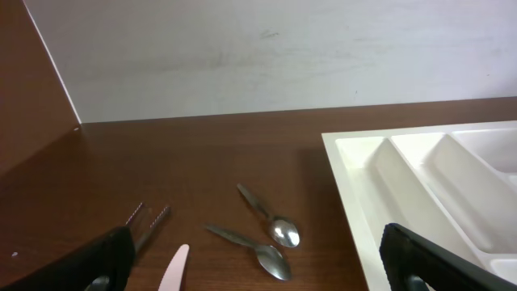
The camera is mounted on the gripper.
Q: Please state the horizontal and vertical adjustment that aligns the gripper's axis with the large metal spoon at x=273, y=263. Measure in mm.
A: 15 mm right, then 153 mm down.
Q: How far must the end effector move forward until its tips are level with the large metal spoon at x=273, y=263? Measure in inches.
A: 4.6 in.
